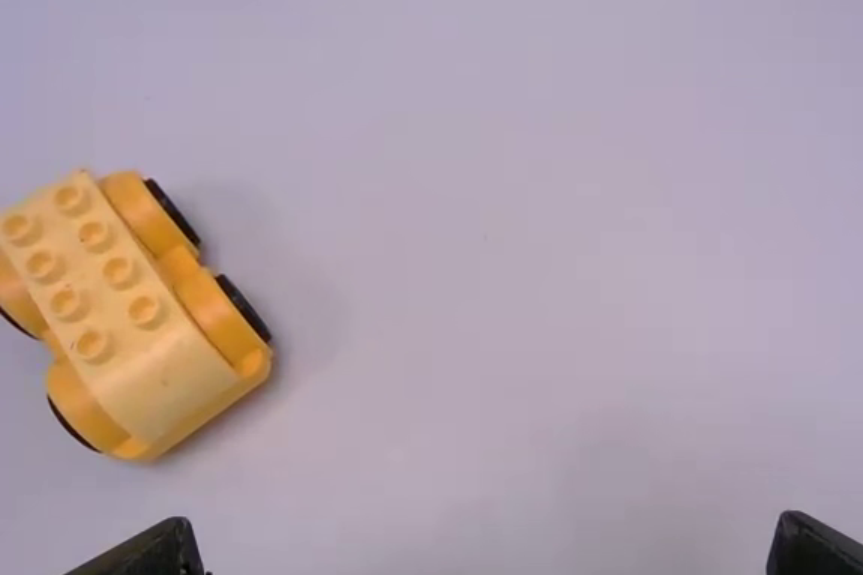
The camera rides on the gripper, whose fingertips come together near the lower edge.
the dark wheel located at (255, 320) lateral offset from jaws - left: 7.2 cm
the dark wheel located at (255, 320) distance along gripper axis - 9.7 cm
